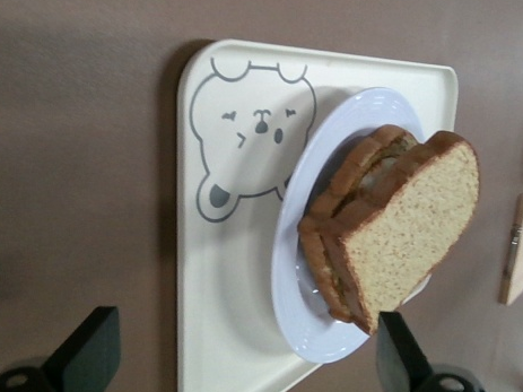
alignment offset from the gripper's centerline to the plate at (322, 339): 4.5 cm right / 8.3 cm down
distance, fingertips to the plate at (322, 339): 19.0 cm
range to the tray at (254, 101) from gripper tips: 15.9 cm
